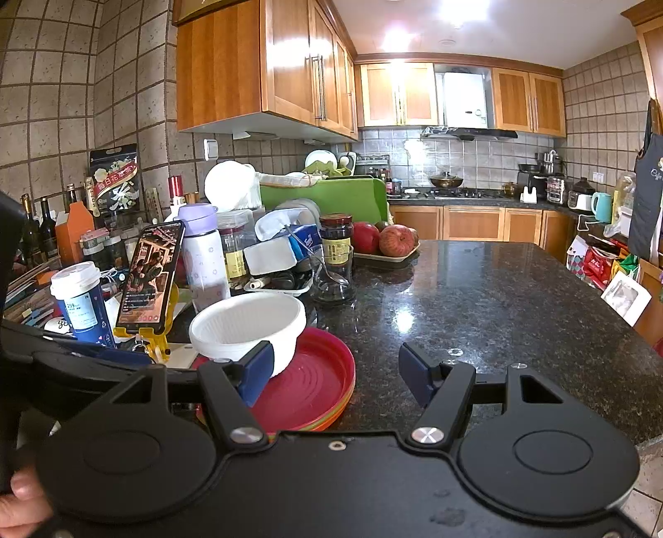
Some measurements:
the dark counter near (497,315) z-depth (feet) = 1.4
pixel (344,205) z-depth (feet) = 2.8
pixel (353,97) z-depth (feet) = 7.8
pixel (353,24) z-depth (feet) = 5.6
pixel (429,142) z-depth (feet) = 9.4
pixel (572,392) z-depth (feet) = 0.8
